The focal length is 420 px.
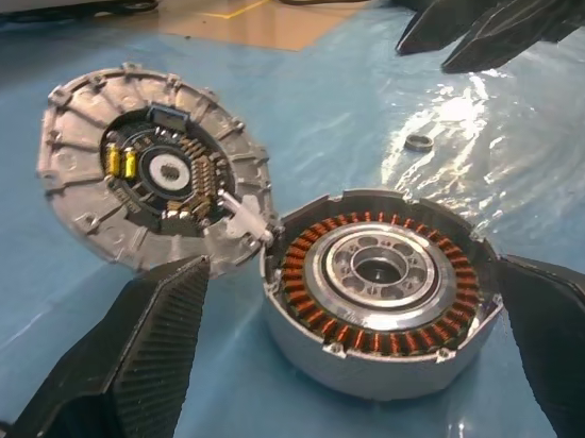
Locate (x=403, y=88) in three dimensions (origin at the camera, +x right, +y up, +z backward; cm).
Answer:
(10.8, 12.6, -40.2)

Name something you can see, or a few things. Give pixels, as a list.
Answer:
- small metal ring [419,140]

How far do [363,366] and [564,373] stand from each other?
66 mm

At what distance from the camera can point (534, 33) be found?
0.654ft

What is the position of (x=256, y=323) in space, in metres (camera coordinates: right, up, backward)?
(-0.015, -0.046, -0.180)

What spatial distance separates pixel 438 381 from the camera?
5.48 inches

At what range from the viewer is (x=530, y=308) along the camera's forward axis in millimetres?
87

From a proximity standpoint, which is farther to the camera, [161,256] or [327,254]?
[327,254]

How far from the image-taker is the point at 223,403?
15.2cm

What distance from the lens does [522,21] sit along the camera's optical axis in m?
0.19

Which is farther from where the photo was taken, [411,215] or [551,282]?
[411,215]

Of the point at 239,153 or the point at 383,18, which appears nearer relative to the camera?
the point at 239,153

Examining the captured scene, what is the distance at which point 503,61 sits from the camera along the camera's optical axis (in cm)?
20.6

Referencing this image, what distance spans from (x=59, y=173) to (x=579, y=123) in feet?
1.26

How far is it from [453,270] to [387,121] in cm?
20.4

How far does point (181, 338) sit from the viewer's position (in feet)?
0.28

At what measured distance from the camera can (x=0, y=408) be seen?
6.08 inches

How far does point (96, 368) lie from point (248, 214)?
113mm
